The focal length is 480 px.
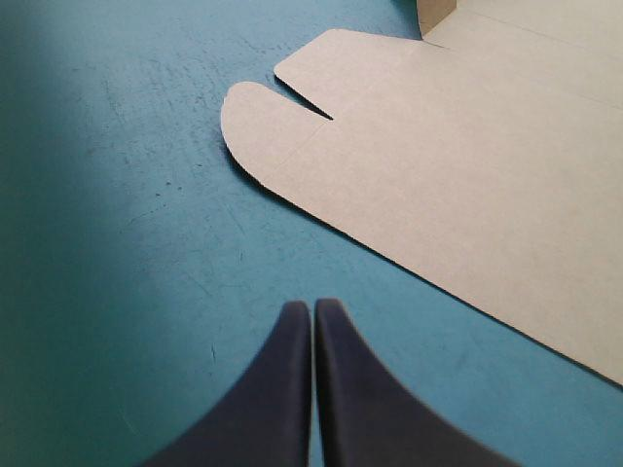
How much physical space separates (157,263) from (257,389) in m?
0.26

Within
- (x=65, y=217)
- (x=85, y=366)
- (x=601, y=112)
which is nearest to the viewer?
(x=85, y=366)

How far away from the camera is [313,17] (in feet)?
1.86

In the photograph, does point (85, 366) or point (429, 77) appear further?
point (429, 77)

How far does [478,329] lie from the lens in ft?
0.97

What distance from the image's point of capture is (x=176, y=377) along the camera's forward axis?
10.80 inches

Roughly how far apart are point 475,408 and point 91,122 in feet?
1.23

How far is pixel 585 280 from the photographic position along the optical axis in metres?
0.32

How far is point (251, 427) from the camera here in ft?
0.22

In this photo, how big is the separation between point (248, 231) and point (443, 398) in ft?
0.55

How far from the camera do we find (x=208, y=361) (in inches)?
11.03

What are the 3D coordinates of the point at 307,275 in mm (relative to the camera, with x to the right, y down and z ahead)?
(-1, 44, 321)

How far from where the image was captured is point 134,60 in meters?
0.50

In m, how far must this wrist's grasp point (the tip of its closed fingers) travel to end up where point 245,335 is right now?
0.18

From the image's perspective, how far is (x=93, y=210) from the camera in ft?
1.17

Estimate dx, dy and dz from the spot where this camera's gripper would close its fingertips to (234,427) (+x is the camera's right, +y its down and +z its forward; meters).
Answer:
(-0.012, -0.001, -0.052)

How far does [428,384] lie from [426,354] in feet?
0.06

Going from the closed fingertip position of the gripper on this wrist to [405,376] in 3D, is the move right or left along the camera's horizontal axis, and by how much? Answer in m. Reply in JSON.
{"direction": "right", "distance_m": 0.054}

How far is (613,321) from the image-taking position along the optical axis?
30.2 cm

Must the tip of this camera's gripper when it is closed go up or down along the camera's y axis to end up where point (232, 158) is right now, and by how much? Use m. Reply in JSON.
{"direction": "up", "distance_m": 0.074}

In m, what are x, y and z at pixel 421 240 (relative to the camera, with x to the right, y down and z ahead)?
(0.080, 0.022, 0.342)

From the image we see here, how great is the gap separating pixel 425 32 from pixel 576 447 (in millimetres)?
431

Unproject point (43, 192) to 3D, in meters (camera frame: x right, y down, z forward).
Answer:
(-0.201, -0.013, 0.369)

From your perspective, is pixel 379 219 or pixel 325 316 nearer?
pixel 325 316

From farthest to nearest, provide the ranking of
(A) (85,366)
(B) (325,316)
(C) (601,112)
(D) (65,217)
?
(C) (601,112) → (D) (65,217) → (A) (85,366) → (B) (325,316)

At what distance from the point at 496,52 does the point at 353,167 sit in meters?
0.25

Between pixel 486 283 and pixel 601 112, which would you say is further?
pixel 601 112
